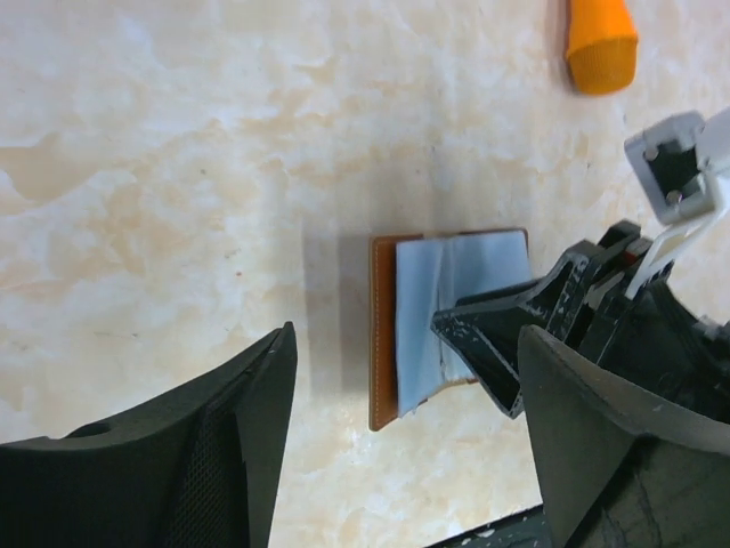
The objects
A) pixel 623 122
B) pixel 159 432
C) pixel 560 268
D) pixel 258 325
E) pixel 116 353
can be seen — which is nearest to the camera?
pixel 159 432

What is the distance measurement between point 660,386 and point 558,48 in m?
0.273

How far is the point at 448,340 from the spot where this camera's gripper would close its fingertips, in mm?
154

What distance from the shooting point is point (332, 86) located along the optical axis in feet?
0.954

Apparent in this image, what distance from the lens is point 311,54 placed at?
0.935 ft

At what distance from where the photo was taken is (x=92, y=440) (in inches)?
2.66

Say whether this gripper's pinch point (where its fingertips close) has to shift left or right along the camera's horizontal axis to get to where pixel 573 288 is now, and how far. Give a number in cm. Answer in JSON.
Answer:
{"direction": "right", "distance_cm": 7.9}

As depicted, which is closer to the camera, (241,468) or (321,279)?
(241,468)

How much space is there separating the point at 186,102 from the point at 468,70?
18.2cm

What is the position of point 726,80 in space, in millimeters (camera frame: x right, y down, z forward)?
(355, -191, 452)

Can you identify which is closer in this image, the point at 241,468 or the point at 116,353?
the point at 241,468

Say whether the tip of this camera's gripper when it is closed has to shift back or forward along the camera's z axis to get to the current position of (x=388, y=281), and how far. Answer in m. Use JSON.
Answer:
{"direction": "forward", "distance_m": 0.131}

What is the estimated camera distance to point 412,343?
28.8 cm

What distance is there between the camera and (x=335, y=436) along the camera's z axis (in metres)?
0.299

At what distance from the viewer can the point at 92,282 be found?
0.246 m

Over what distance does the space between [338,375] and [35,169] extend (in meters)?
0.183

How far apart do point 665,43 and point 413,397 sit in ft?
1.267

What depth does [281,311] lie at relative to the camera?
0.283m

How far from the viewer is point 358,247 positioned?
30.1 cm

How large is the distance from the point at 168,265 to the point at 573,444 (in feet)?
0.718

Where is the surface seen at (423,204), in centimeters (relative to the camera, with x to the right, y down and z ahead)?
(3.9, -4.5, 31.8)

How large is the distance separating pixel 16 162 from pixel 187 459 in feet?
0.708

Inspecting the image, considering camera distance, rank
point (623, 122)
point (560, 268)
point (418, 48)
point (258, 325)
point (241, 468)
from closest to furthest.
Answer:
point (241, 468)
point (560, 268)
point (258, 325)
point (418, 48)
point (623, 122)

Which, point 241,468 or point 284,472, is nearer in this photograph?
point 241,468

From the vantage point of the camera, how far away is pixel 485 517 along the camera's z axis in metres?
0.348

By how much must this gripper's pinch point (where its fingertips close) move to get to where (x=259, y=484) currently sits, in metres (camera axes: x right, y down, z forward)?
(-0.037, 0.028, -0.036)

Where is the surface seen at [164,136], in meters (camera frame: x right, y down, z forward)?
(-0.100, -0.069, 0.256)
